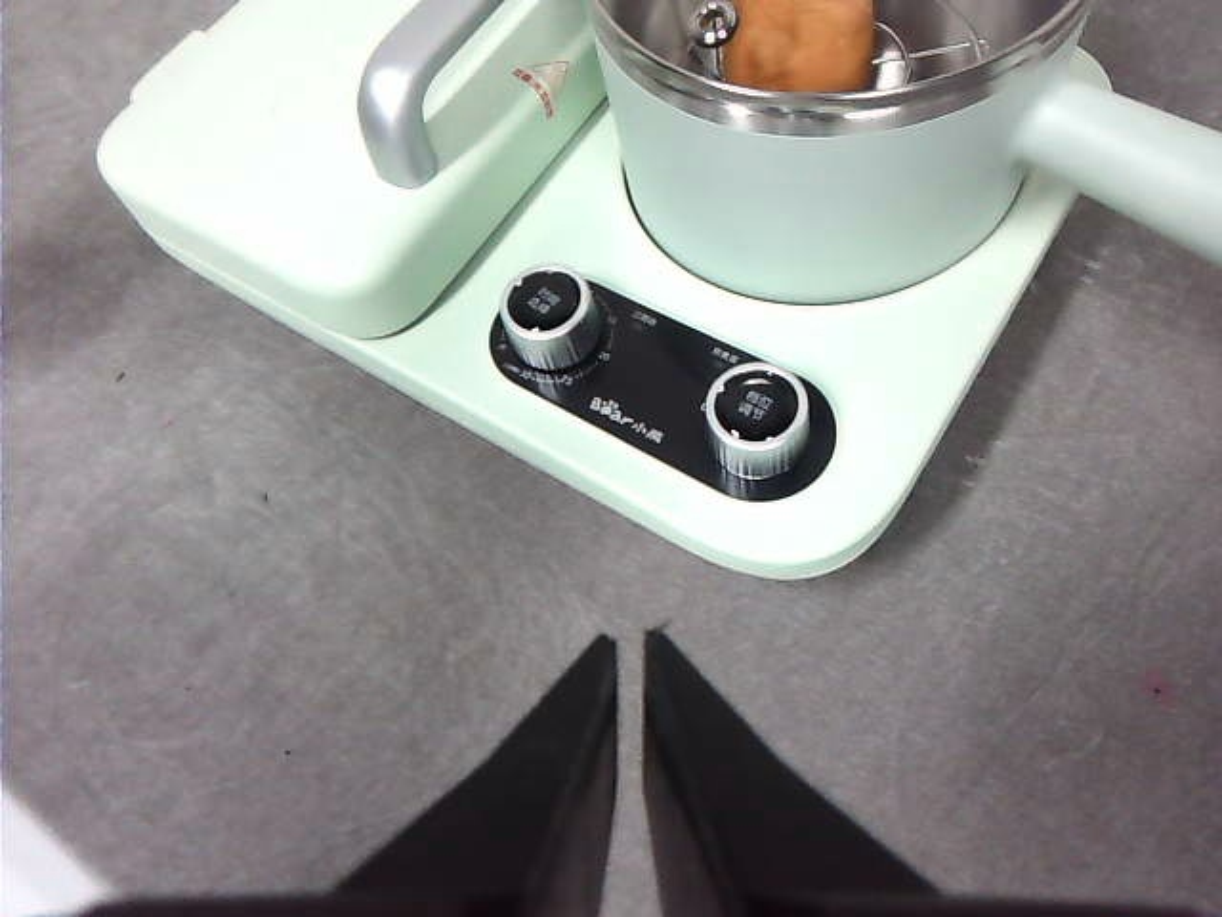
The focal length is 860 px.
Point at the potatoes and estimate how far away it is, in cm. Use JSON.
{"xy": [799, 41], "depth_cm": 26.6}
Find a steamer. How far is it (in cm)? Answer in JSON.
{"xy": [823, 190], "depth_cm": 25.9}
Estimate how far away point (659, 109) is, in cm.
26.3
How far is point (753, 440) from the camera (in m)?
0.271
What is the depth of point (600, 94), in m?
0.362
